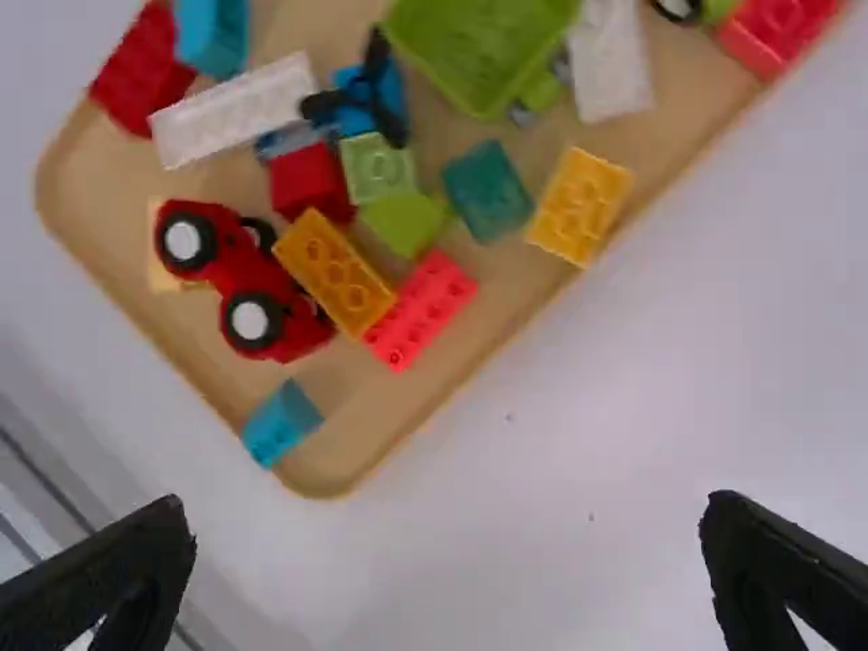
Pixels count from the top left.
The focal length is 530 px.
**Question:** From the wrist camera, does the tray at (204,332) show up left or right of the gripper?
**Answer:** left

**Question:** Would a 100 millimetres advance of the TCP along its approach vector fall short of the tray at (204,332)? Write 1 for yes and 0 for no.
**Answer:** 1

